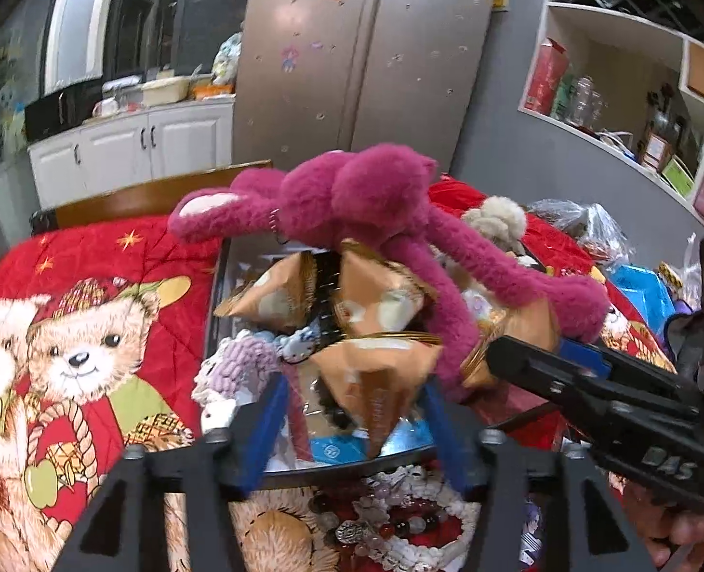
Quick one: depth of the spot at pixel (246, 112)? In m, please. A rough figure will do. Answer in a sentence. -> The depth of the spot at pixel (246, 112) is 0.85 meters.
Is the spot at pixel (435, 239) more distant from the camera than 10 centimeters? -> Yes.
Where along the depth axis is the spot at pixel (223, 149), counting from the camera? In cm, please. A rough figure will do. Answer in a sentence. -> The spot at pixel (223, 149) appears at a camera distance of 125 centimeters.
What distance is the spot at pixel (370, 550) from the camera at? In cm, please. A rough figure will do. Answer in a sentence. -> The distance from the camera to the spot at pixel (370, 550) is 10 centimeters.
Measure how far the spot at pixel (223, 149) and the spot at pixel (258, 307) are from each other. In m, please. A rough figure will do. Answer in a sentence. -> The spot at pixel (223, 149) and the spot at pixel (258, 307) are 1.41 meters apart.
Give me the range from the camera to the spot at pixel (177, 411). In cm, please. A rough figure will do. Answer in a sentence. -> Along the camera's viewing axis, the spot at pixel (177, 411) is 14 centimeters out.
